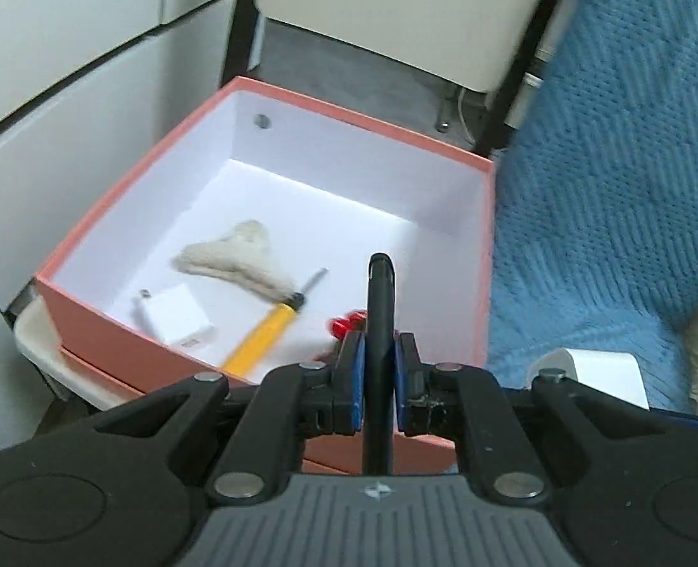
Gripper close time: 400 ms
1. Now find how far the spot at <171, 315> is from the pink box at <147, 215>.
Approx. 10.3 cm.
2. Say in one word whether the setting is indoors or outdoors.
Indoors
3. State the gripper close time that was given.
The gripper close time is 400 ms.
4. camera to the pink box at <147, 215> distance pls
Approx. 42.4 cm.
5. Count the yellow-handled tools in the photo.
One tool
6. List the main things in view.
In view are a pink-rimmed box holding a yellow-handled screwdriver, a crumpled off-white cloth, a small white block and a red object, with a blue textured fabric beside it and a black gripper in front.
